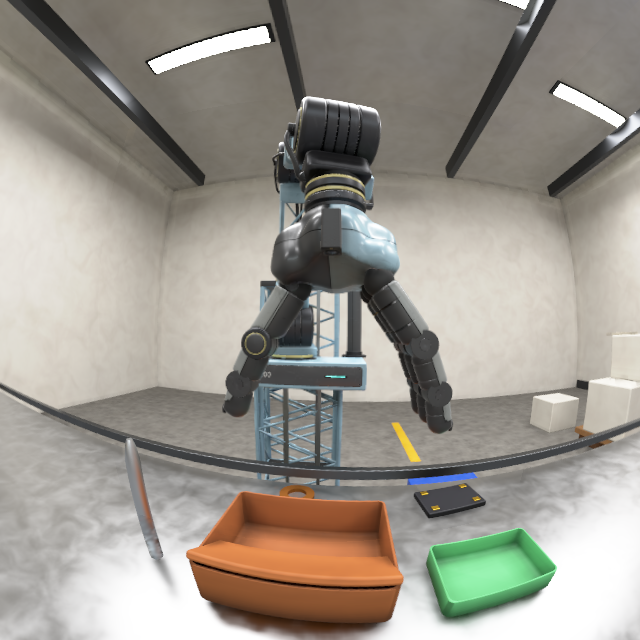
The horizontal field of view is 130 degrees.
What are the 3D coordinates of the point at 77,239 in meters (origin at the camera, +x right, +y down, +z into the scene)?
(-3.644, -1.210, 3.025)

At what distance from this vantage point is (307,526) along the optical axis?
0.36m

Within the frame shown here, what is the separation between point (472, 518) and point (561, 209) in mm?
7525

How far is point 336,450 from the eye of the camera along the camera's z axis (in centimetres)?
97.3

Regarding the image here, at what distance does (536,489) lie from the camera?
0.38 m

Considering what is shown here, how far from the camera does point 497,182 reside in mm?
4692

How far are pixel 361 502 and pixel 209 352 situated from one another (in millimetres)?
5300

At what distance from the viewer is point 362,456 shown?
2482 millimetres

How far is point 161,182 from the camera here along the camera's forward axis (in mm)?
4971

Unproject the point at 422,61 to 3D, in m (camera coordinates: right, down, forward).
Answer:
(1.229, -3.099, 2.220)

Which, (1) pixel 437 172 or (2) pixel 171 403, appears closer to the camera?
(2) pixel 171 403

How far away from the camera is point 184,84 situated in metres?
2.52

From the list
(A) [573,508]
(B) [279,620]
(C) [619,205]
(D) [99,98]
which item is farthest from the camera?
(C) [619,205]

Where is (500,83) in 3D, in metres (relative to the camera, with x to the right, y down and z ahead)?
(2.029, -2.658, 1.909)

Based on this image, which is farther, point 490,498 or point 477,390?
point 477,390

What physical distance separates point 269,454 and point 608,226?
6.66 m

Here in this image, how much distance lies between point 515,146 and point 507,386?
4460 mm

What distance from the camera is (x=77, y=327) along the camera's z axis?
3.15 meters

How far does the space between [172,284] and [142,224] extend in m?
1.42

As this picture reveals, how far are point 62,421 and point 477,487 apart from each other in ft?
13.30

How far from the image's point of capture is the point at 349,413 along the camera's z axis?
406.7 centimetres

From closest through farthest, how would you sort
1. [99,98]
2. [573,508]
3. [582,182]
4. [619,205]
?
1. [573,508]
2. [99,98]
3. [619,205]
4. [582,182]
